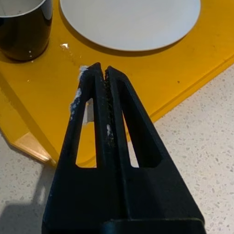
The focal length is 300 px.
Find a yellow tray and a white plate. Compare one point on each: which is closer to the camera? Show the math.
Yellow tray: pixel (195, 71), depth: about 39.3 cm
White plate: pixel (130, 0), depth: about 45.3 cm
Depths: 39.3 < 45.3
Closer: yellow tray
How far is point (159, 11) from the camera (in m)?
0.44
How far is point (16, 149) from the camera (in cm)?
34.3
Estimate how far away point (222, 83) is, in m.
0.39
